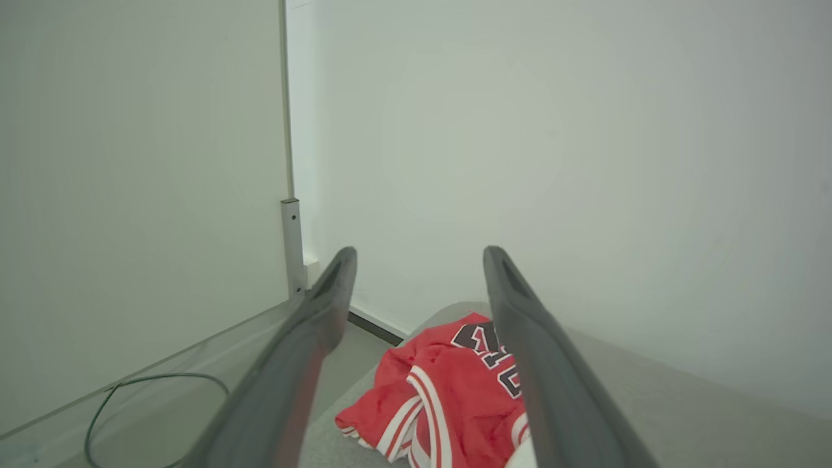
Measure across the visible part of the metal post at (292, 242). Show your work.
Real size ≈ 27.8 cm
Edge pixels: (288, 198), (298, 294)
Size in the image = √((298 − 288)² + (294 − 198)²) = 97 px
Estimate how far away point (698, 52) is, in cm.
43.3
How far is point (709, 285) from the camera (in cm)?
47.5
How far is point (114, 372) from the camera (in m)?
0.60
